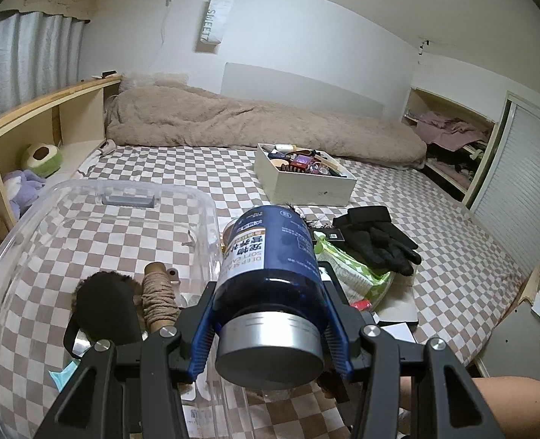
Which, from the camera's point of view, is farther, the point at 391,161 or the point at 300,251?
the point at 391,161

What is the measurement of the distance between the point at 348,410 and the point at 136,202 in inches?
15.23

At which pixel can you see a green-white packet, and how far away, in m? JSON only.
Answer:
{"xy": [352, 270], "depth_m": 0.411}

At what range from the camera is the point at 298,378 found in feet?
0.256

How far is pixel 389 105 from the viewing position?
147.3 cm

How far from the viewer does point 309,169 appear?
783 millimetres

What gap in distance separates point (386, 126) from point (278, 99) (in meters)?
0.760

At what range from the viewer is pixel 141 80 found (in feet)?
2.900

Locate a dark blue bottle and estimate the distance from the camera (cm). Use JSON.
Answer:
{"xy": [270, 263], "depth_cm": 9.0}

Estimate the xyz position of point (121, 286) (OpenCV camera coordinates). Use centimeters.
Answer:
(-22.1, 9.8, 28.7)

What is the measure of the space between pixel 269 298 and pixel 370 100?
176.8cm

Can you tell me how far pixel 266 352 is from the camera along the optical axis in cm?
6.6

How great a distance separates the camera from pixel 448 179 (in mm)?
1240

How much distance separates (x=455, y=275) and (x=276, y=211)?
806mm

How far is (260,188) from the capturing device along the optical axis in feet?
2.623

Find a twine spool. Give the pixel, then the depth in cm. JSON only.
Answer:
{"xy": [158, 297], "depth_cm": 29.9}

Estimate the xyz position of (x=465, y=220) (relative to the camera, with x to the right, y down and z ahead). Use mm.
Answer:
(1107, -7, 974)

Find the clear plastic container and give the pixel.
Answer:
[118, 203]

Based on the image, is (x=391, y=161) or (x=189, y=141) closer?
(x=189, y=141)

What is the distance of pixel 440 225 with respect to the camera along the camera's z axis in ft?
2.854

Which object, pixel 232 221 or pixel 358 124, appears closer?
pixel 232 221
